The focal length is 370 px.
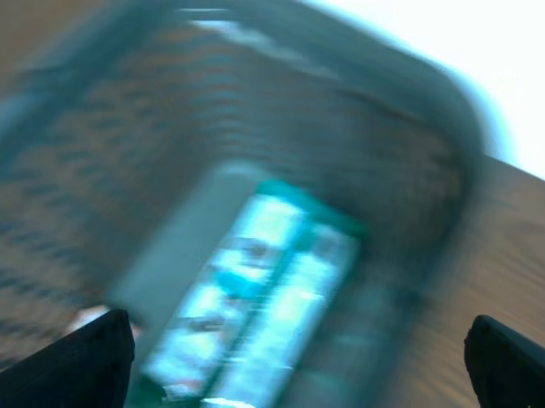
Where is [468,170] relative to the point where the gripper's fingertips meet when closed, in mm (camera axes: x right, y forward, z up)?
(118, 131, 55)

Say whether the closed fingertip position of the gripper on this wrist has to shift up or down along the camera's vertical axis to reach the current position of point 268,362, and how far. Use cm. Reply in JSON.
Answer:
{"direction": "down", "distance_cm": 14.2}

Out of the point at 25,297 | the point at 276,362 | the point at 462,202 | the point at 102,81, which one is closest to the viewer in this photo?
the point at 462,202

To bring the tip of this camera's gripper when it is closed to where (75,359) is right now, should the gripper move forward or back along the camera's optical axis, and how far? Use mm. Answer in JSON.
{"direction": "back", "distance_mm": 21}

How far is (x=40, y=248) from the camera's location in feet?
1.071

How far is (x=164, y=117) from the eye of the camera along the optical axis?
0.375 metres

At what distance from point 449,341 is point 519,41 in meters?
0.360

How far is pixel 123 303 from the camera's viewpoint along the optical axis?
440 mm

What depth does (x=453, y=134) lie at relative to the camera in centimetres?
24.3

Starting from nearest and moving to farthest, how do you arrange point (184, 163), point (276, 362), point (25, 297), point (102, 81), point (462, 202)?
point (462, 202), point (102, 81), point (25, 297), point (276, 362), point (184, 163)

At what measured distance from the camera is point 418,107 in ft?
0.873

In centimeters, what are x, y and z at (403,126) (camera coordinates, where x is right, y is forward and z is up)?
(10.6, 28.8, 6.2)

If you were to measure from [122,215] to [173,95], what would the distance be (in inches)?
5.31

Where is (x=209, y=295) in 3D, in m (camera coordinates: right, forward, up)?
(-0.073, 0.439, -0.107)

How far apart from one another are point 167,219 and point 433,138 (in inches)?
12.87

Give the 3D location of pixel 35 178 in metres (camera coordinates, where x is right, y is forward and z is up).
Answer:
(-0.176, 0.290, 0.019)

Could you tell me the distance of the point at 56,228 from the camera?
33.1 cm

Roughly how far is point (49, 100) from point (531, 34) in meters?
0.457

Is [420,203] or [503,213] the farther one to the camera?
[503,213]

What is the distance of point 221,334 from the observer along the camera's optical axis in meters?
0.423

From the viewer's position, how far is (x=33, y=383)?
64 mm

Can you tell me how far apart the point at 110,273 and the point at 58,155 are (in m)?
0.176

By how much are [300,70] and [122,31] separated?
0.470 ft

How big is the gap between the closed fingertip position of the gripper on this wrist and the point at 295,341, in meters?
0.344

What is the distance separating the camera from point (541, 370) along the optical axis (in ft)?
0.205

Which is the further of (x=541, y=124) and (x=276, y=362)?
(x=541, y=124)

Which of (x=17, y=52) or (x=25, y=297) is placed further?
(x=17, y=52)
